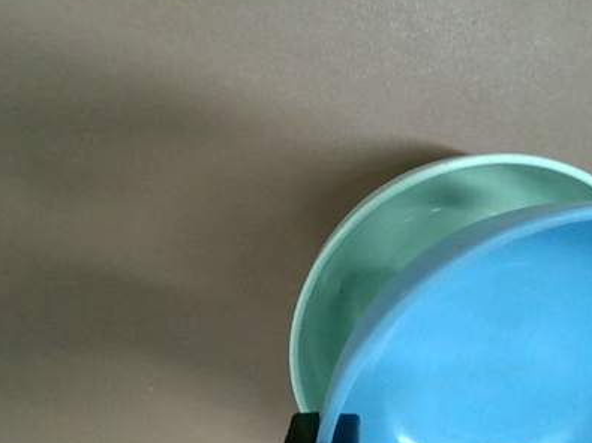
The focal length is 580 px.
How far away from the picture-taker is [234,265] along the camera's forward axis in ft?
0.783

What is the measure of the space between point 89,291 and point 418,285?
0.158 meters

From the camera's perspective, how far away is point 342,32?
0.701 feet

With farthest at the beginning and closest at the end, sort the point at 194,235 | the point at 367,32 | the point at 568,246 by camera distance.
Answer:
the point at 194,235, the point at 367,32, the point at 568,246

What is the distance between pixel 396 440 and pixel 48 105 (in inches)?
6.52

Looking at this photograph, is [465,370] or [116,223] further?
[116,223]

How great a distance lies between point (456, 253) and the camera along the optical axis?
12.5 cm

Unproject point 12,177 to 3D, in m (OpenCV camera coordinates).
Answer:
(-0.103, -0.016, 0.225)

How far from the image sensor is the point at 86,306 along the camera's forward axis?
241mm

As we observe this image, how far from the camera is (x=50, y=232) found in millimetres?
231

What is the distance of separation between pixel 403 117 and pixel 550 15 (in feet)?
0.225

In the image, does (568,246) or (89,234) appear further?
(89,234)

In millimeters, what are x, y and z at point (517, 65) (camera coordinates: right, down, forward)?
(87, -61, 219)

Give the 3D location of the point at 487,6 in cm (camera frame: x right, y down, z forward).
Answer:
(7.2, -8.1, 21.3)

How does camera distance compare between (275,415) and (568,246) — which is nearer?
(568,246)

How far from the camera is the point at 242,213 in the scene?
23.2 centimetres

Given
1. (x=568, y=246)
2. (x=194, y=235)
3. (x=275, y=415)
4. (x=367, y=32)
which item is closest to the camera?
(x=568, y=246)

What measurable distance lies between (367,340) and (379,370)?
0.132 ft

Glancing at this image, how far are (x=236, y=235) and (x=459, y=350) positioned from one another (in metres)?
0.104

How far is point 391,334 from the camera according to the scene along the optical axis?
0.527 ft

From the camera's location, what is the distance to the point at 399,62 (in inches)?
8.56

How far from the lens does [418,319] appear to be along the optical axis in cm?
16.1

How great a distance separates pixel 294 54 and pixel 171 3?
0.150ft
